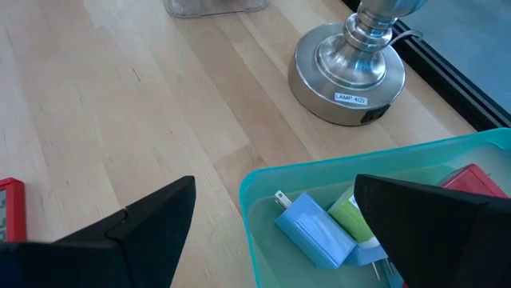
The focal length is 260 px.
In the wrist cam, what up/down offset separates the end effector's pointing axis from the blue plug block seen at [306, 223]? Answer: Down by 71 millimetres.
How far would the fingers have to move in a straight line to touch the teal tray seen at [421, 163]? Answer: Approx. 222 millimetres.
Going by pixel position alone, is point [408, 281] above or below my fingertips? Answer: Below.
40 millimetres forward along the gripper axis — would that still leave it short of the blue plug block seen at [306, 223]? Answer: Yes.
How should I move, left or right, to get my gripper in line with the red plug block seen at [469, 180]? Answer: Right.
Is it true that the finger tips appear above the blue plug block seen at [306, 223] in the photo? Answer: Yes.
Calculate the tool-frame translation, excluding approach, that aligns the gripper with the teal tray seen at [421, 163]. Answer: Right by 159 millimetres, down by 56 millimetres.
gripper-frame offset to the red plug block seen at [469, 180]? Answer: Right by 168 millimetres, down by 49 millimetres, forward by 95 millimetres.
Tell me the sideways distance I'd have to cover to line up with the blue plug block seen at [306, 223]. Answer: Right by 29 millimetres.
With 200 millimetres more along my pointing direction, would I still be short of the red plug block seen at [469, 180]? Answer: No.
